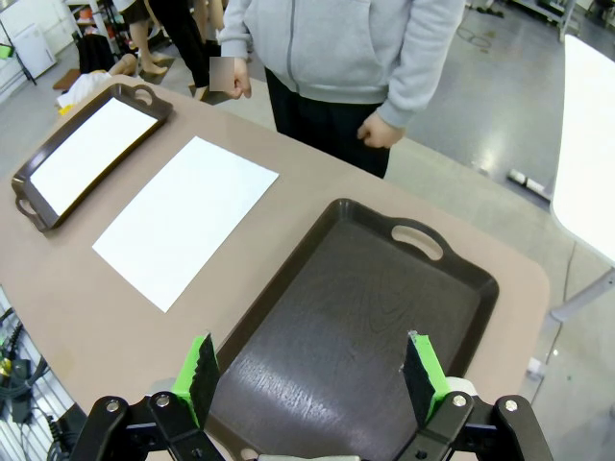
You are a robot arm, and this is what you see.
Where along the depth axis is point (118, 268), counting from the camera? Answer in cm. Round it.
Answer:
about 52 cm
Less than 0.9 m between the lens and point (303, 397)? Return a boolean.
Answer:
true
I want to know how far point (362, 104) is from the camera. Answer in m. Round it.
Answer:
about 0.71 m
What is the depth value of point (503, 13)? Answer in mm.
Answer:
about 2882 mm
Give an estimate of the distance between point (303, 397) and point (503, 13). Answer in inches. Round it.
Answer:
about 169 in
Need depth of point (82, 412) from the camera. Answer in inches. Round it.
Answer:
about 20 in
